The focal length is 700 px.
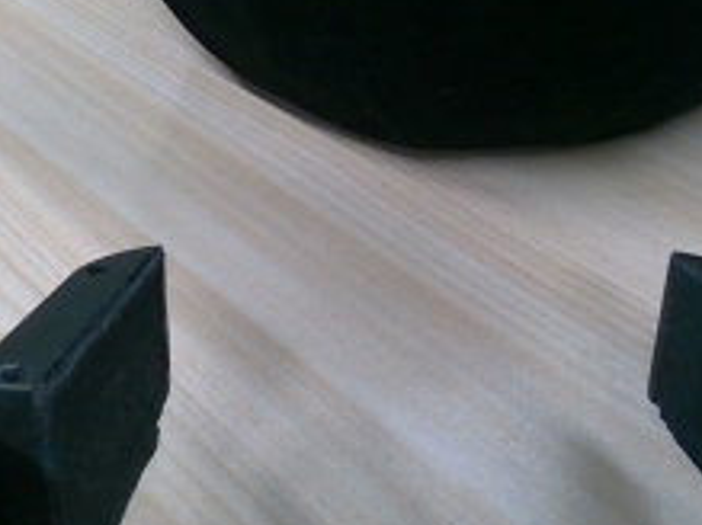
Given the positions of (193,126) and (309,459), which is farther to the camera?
(193,126)

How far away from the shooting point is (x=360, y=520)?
4.33 inches

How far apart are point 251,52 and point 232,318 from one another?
5.7 cm

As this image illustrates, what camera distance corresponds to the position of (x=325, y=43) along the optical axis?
0.129m

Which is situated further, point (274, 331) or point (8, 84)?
point (8, 84)

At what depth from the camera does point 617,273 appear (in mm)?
132

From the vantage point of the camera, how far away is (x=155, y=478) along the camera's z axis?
116 mm

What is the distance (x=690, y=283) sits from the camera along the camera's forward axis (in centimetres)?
8.5

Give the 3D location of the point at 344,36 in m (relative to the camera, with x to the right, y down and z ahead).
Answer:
(-0.001, -0.041, 0.124)

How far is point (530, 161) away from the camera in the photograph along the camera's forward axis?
15.0 cm

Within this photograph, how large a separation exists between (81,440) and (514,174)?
4.21 inches

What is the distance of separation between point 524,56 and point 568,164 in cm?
3.5

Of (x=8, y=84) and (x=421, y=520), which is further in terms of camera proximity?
(x=8, y=84)

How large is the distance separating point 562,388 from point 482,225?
37 mm

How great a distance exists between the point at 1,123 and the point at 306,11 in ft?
0.304

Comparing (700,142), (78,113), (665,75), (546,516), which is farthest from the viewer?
(78,113)

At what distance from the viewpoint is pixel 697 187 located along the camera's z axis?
142 millimetres

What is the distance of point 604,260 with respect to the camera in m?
0.134

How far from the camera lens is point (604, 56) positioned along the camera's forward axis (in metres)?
0.121

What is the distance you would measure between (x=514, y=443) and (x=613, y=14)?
0.073 m

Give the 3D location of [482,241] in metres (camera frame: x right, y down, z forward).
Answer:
(0.026, -0.004, 0.138)

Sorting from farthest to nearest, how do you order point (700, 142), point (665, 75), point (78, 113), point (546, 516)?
point (78, 113) → point (700, 142) → point (665, 75) → point (546, 516)

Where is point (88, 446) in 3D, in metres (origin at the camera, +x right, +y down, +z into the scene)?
(-0.026, 0.018, 0.069)
